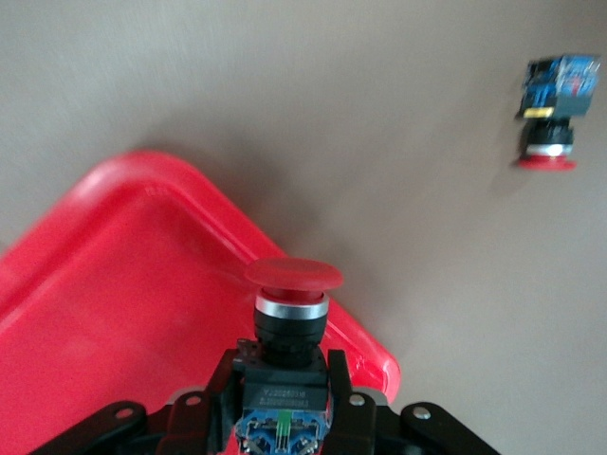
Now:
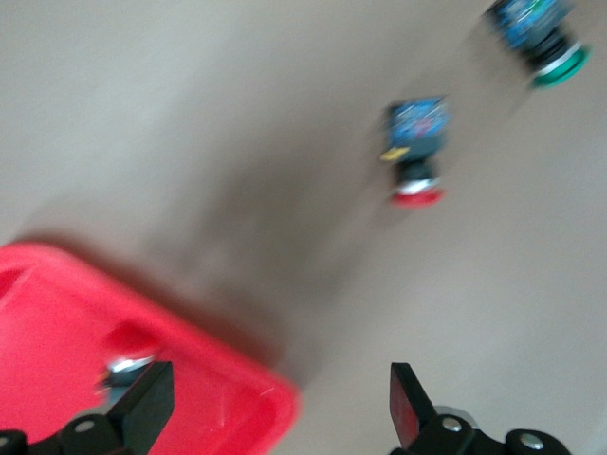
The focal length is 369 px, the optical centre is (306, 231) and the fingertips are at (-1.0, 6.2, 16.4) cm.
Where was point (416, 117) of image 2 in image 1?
[569, 74]
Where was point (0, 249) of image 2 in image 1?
[125, 156]
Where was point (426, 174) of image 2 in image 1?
[566, 139]
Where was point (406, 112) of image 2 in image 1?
[560, 67]
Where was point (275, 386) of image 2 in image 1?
[389, 360]
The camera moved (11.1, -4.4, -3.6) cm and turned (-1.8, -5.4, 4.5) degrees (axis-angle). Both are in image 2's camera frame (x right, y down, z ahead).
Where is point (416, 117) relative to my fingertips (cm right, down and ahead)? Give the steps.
In image 1: (569, 74)
Lens distortion: small
Corrected for the turn = (569, 74) rotated by (1.8, 5.4, -4.5) degrees = (615, 24)
Shift in x = 615 − 416 = 199 px
Pixels from centre = 615 − 306 = 309 px
Depth = (focal length × move right − pixels from centre × move ahead) ÷ shift = (369 × 11.1 − 309 × (-3.6)) ÷ 199 = (4095.9 − (-1112.4)) ÷ 199 = 5208.3 ÷ 199 = 26.2 cm
Right of the camera = (x − centre x) × depth ÷ focal length = (416 − 306) × 26.2 ÷ 369 = 7.8 cm
Down from the camera = (y − centre y) × depth ÷ focal length = (117 − 231) × 26.2 ÷ 369 = -8.1 cm
Offset = (right, down, depth) − fingertips = (7.8, -8.1, 26.2) − (-1.0, 6.2, 16.4) = (8.8, -14.3, 9.8) cm
Between the fingers? no
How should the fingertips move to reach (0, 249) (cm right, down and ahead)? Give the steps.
In image 1: (125, 156)
Lens distortion: small
Corrected for the turn = (125, 156) rotated by (1.8, 5.4, -4.5) degrees = (160, 160)
Shift in x = 160 − 0 = 160 px
Pixels from centre = 160 − 306 = -146 px
Depth = (focal length × move right − pixels from centre × move ahead) ÷ shift = (369 × 11.1 − (-146) × (-3.6)) ÷ 160 = (4095.9 − 525.6) ÷ 160 = 3570.3 ÷ 160 = 22.3 cm
Right of the camera ≈ -18.7 cm
Down from the camera ≈ 1.1 cm
Offset = (right, down, depth) − fingertips = (-18.7, 1.1, 22.3) − (-1.0, 6.2, 16.4) = (-17.7, -5.1, 5.9) cm
Between the fingers? no
